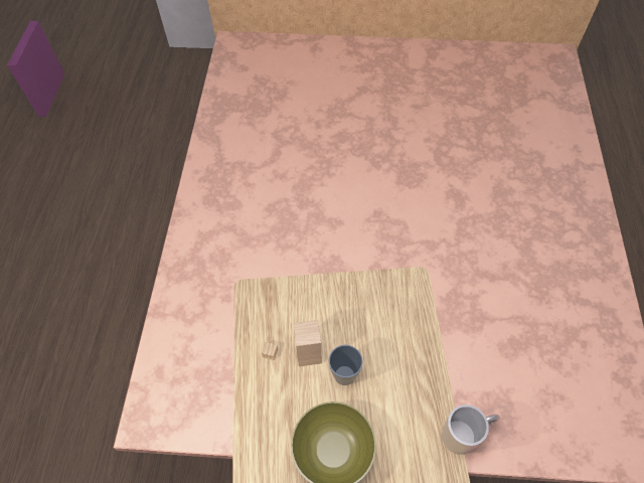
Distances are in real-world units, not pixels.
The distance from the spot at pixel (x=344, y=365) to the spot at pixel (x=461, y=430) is 25.9cm.
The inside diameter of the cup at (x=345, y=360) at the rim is 6.1cm.
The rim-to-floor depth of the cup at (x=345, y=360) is 8.4cm.
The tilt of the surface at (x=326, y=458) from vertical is 90 deg.
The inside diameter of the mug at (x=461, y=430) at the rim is 6.4cm.
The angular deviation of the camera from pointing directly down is 32 deg.
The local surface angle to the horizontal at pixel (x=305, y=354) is 90 deg.
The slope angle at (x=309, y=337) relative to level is 0 deg.
